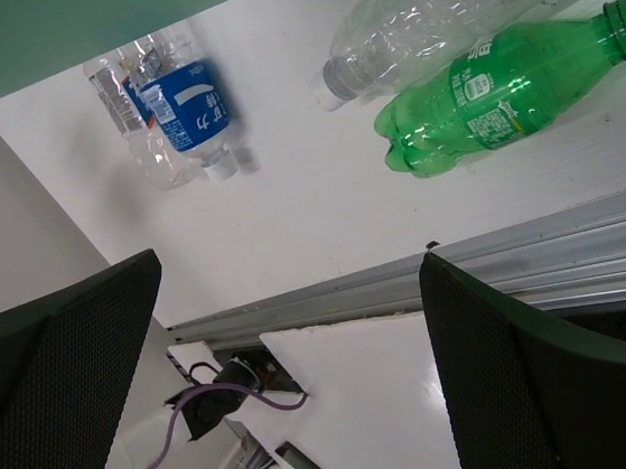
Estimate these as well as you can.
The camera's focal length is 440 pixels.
In the picture, would the mint-green bin located at (x=41, y=1) be moved right or left to get to the green bottle? Return JSON.

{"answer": "right"}

The green bottle is fixed in place. Closer to the camera or farther from it: which way does the blue label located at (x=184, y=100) have to go to reach it? Return JSON.

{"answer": "closer"}

does moving the blue label to the mint-green bin located at (x=41, y=1) mean bringing it closer to the camera or farther from the camera? Return JSON.

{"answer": "closer"}

Horizontally, is the blue label to the left or right of the gripper in the frame? Return JSON.

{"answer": "left"}

